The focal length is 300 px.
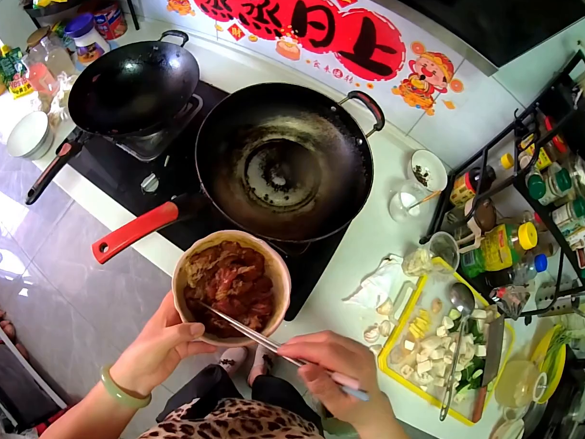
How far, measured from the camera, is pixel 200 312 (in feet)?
1.12

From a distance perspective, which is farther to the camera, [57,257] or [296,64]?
[57,257]

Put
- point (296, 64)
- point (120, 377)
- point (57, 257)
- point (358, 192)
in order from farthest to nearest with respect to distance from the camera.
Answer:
point (57, 257) > point (296, 64) > point (358, 192) > point (120, 377)

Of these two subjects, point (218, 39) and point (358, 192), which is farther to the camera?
point (218, 39)

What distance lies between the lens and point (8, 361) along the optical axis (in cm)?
71.6

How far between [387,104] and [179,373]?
50.64 inches

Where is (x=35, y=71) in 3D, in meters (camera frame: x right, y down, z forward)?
(-0.738, -0.475, 0.547)

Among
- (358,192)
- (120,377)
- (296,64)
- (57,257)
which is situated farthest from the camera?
(57,257)

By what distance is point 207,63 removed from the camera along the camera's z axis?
0.76m

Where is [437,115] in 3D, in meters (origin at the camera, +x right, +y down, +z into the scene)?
(0.363, -0.243, 0.619)

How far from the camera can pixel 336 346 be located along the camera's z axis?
25.3 cm

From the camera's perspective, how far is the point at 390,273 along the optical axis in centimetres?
62.4

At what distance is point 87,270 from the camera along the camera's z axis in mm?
1205

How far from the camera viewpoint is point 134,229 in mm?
381

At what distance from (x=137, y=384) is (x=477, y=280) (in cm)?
80.7

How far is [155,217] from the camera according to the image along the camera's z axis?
15.58 inches

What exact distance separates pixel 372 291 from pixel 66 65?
1073 mm

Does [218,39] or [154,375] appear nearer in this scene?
[154,375]

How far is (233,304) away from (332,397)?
0.528 feet

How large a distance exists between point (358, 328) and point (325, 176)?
330 mm

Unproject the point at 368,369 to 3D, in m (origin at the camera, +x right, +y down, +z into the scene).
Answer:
(0.078, 0.136, 0.243)

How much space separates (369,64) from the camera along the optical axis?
0.61m

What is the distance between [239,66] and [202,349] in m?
0.74
